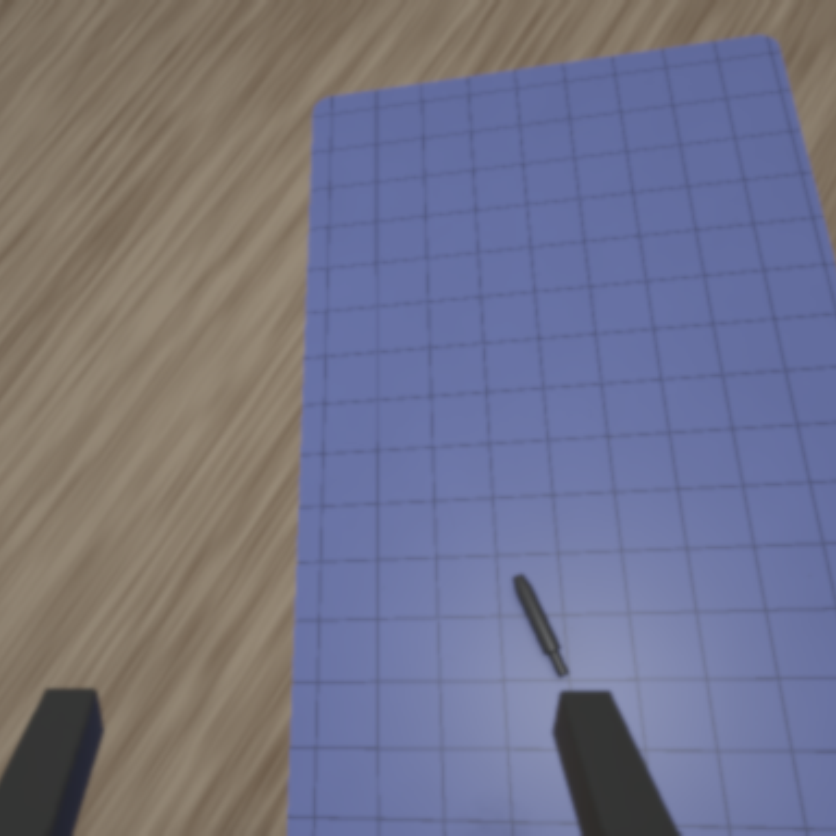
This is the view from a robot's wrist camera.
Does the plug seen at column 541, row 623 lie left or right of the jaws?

right

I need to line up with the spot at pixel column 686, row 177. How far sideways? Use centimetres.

right: 19.1 cm

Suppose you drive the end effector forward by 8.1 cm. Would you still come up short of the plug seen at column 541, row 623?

yes

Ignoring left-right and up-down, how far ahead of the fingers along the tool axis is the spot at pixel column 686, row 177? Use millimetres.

around 365 mm

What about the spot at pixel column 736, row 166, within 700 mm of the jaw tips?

yes

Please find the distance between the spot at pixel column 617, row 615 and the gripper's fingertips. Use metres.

around 0.274 m

